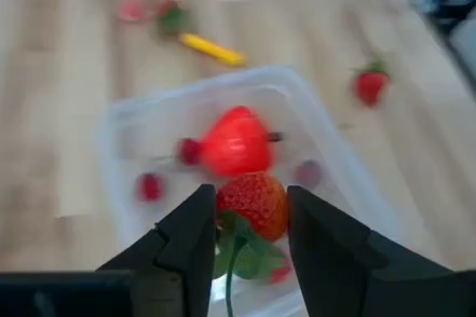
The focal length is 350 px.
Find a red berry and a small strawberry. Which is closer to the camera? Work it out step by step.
Red berry: pixel (149, 183), depth ≈ 27.4 cm
Small strawberry: pixel (370, 81), depth ≈ 35.3 cm
Compare the depths: 27.4 < 35.3
Answer: red berry
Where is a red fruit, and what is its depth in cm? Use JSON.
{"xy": [250, 195], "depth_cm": 10.3}
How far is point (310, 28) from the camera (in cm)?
41.4
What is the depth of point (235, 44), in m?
0.384
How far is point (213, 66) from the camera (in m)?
0.364
